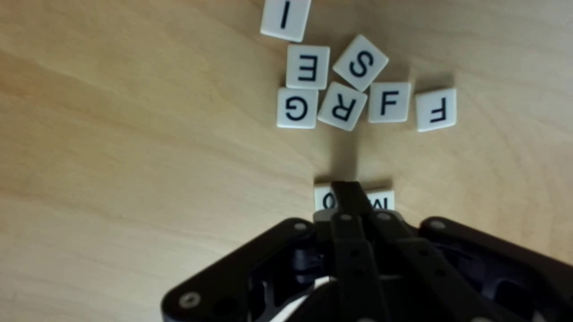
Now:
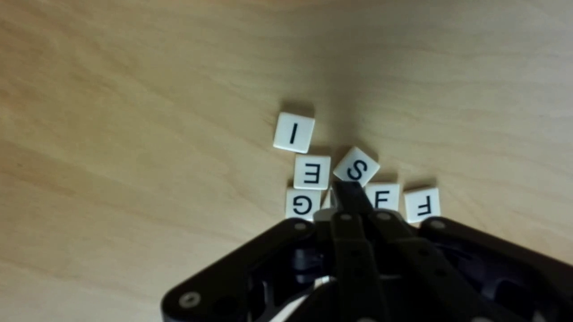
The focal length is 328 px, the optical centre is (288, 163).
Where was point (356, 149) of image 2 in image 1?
[361, 37]
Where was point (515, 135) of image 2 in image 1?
[551, 21]
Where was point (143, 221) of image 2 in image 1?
[112, 129]
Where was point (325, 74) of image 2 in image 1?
out of view
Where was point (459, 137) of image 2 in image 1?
[485, 24]
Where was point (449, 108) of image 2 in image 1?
out of view
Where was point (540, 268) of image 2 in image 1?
on the gripper
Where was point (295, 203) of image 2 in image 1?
[288, 106]
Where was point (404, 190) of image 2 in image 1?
[415, 92]
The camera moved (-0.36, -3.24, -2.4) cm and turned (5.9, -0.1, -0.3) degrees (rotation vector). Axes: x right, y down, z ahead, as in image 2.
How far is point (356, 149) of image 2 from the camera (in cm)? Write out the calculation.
Match in image 1: (361, 37)
Lens distortion: small
With the camera's turn undone = (361, 37) rotated by (-5.9, 0.1, 0.3) degrees = (360, 75)
Shift in y = 75 - 149 = -74 px
Pixels from centre = 75 - 163 = -88 px
Depth = (focal length × move down - pixels from centre × move ahead) / shift = (328 × (-3.24) - (-88) × (-2.4)) / (-74) = (-1062.72 - 211.2) / (-74) = -1273.92 / (-74) = 17.2 cm
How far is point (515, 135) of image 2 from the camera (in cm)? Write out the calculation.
Match in image 1: (551, 21)
Lens distortion: small
With the camera's turn undone = (551, 21) rotated by (-5.9, 0.1, 0.3) degrees = (543, 61)
Shift in y = 61 - 135 = -74 px
Pixels from centre = 61 - 163 = -102 px
Depth = (focal length × move down - pixels from centre × move ahead) / shift = (328 × (-3.24) - (-102) × (-2.4)) / (-74) = (-1062.72 - 244.8) / (-74) = -1307.52 / (-74) = 17.7 cm
